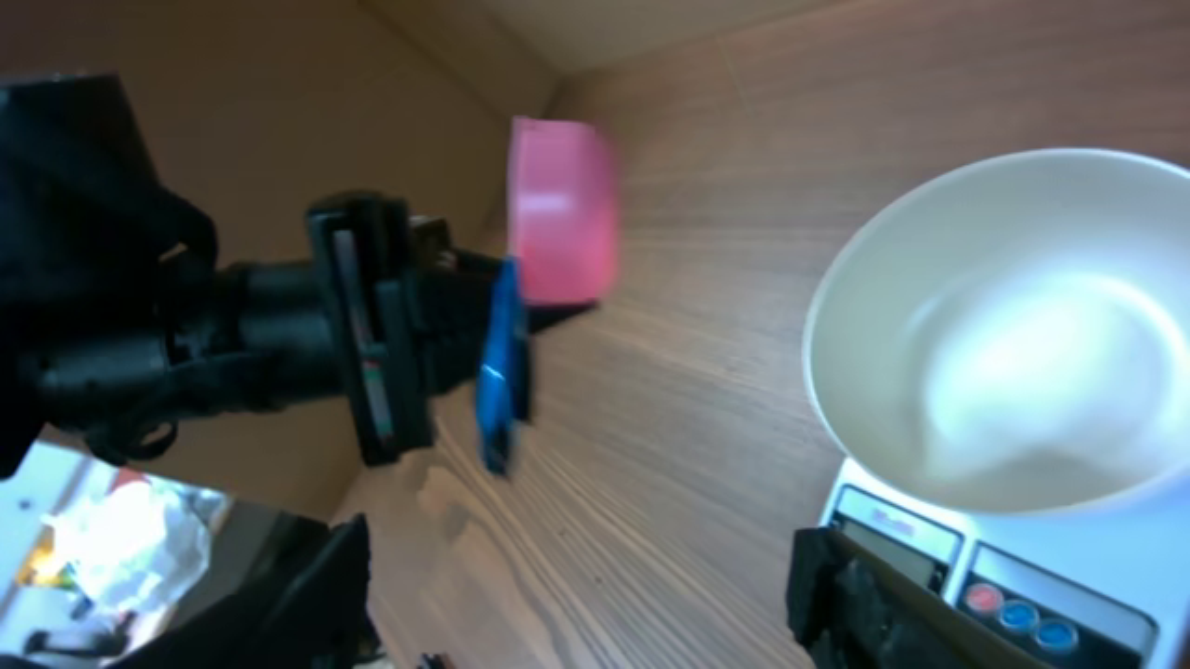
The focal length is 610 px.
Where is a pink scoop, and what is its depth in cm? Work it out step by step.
Location: (564, 212)
Endpoints: (562, 121), (562, 303)
Size in pixels = 303 - 121 = 182 px
Physical size ≈ 6.7 cm
Depth = focal length * physical size / size in pixels = 610 * 6.7 / 182 = 22.5 cm
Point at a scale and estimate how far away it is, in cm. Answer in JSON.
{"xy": [1068, 578], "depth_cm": 26.3}
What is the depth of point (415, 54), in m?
0.849
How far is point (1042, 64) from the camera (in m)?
0.395
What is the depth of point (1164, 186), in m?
0.233
